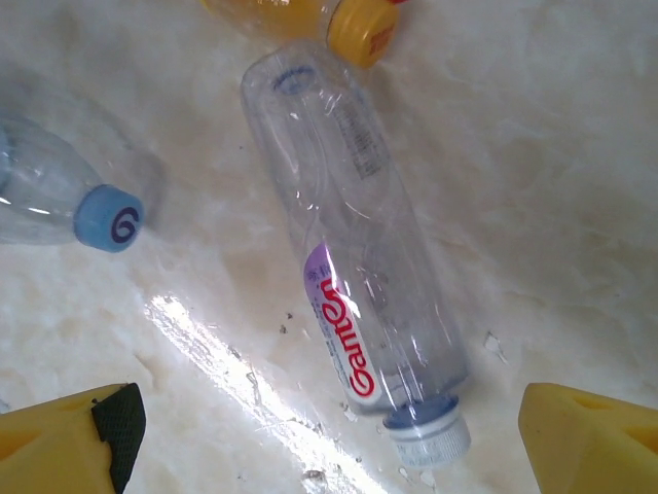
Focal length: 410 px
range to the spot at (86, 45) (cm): 24.8
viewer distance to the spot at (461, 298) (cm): 19.6
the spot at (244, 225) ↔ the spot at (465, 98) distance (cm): 13.2
